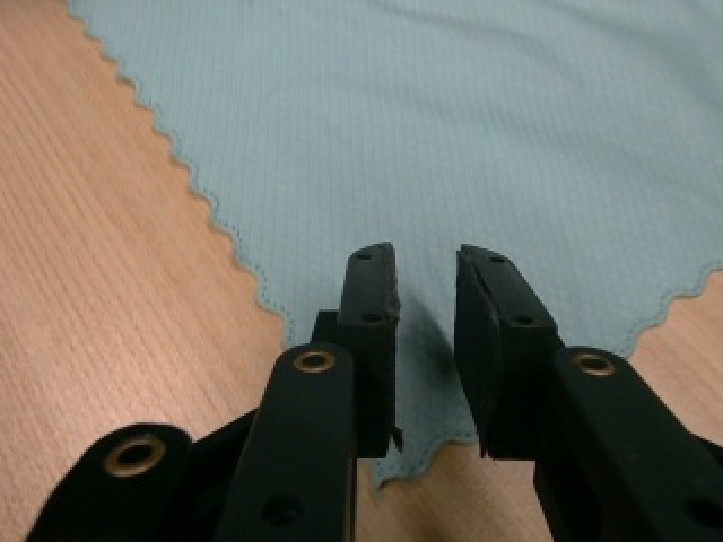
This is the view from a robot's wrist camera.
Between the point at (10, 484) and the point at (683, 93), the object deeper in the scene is the point at (683, 93).
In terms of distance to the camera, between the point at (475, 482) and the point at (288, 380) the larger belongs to the point at (475, 482).
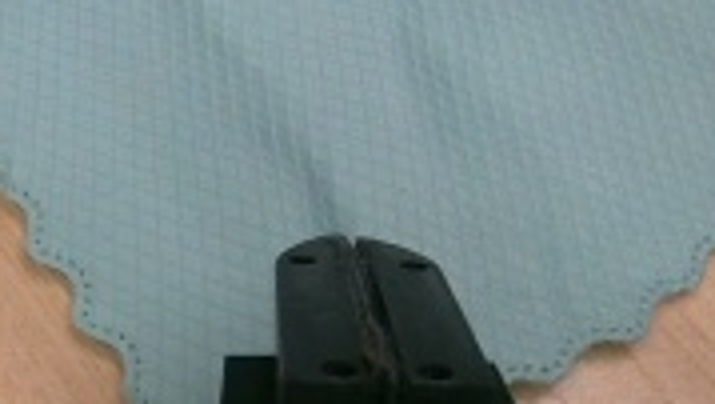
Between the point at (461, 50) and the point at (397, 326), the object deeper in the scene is the point at (461, 50).
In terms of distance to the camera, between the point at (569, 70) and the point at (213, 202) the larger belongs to the point at (569, 70).
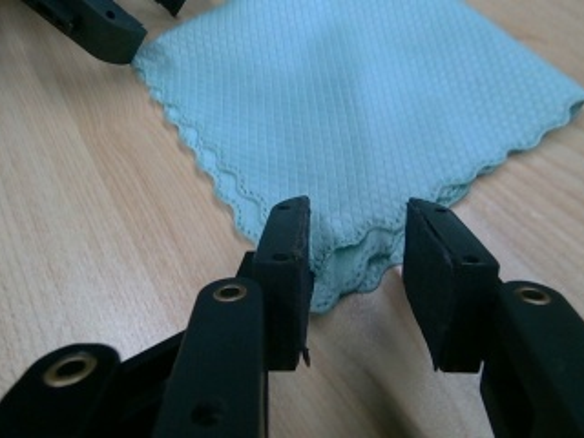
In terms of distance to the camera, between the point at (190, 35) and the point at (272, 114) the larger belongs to the point at (190, 35).
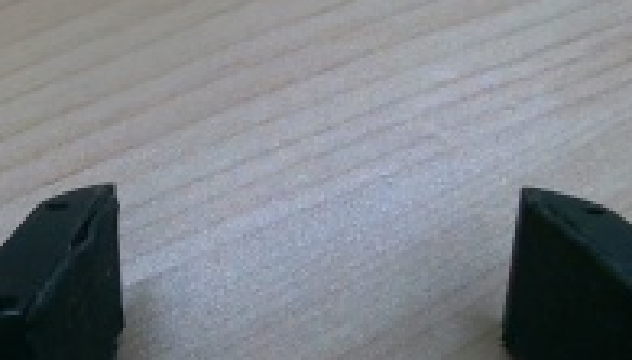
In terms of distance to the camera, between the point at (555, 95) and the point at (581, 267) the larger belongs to the point at (555, 95).
